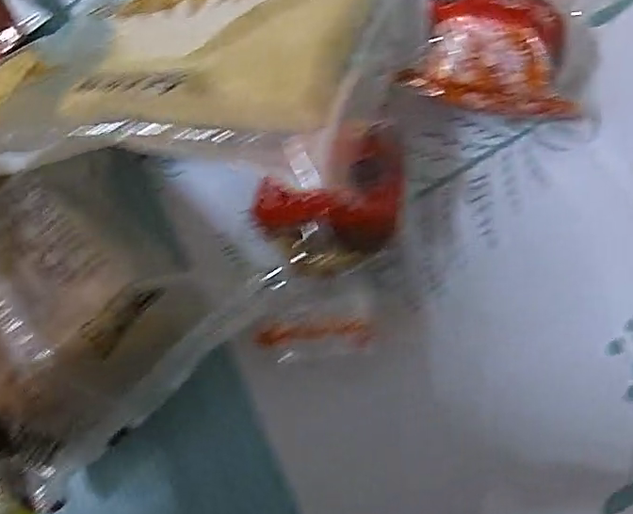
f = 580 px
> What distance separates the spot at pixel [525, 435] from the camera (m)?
Close to 0.160 m.
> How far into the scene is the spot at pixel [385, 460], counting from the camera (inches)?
6.7 in, roughly.
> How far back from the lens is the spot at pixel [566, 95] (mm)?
Approximately 171 mm.
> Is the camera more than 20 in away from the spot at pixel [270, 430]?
No.
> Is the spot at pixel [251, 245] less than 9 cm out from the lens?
No.
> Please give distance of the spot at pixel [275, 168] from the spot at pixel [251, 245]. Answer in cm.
roughly 6.1 cm
